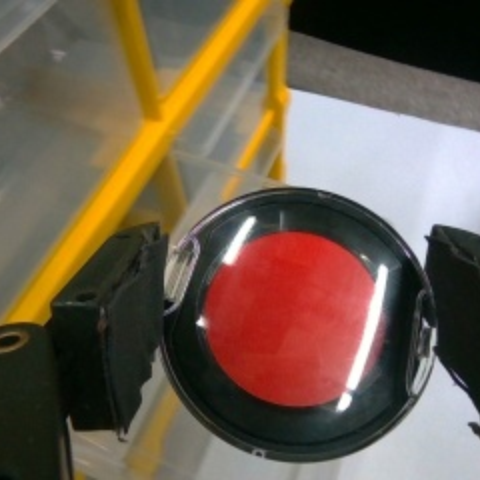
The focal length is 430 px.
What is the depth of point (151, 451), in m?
0.287
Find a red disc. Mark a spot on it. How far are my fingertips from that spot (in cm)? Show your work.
Where the fingertips would meet: pixel (293, 265), depth: about 11.2 cm
Red disc: pixel (285, 315), depth: about 8.1 cm
Forward = object depth - fingertip depth = 8.1 - 11.2 = -3.1 cm
Right of the fingertips: about -0.5 cm
Down from the fingertips: about 0.7 cm
Straight-line distance = sqrt(forward^2 + right^2 + down^2) = sqrt((-3.1)^2 + (-0.5)^2 + 0.7^2) = 3.2 cm
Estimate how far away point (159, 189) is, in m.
0.209
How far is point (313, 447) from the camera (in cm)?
7.4
